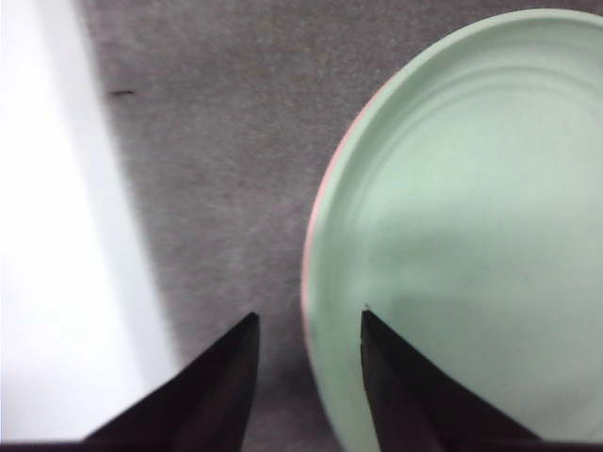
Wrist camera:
Q1. Estimate the sideways and vertical offset of the green plate at pixel (471,235) from the gripper's line of sight. Write numbers in words.
A1. right by seven centimetres, up by zero centimetres

Q2. Still short of the green plate at pixel (471,235) after the jaws advance 3 centimetres straight ahead? Reply YES or NO.
A2. YES

